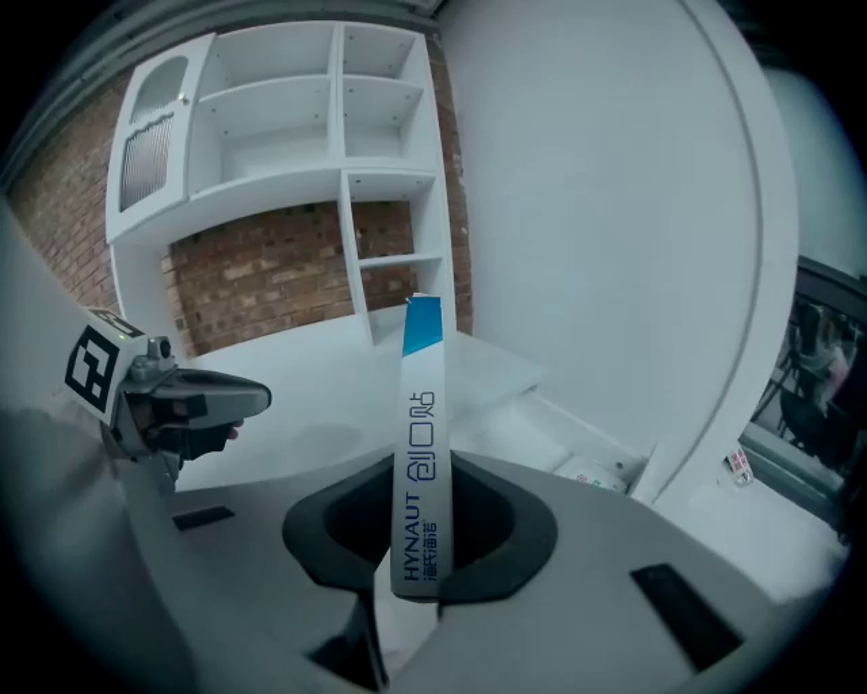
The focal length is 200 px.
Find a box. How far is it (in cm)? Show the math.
Location: (419, 447)
Opposite edges: (397, 447), (449, 447)
Apparent span = 449 − 397 = 52 px
True span ≈ 2.4 cm
Distance from the camera = focal length × true span / apparent span = 200 × 2.4 / 52 = 9.2 cm
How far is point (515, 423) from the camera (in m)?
0.409
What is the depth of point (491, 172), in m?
0.630
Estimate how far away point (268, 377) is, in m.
0.487
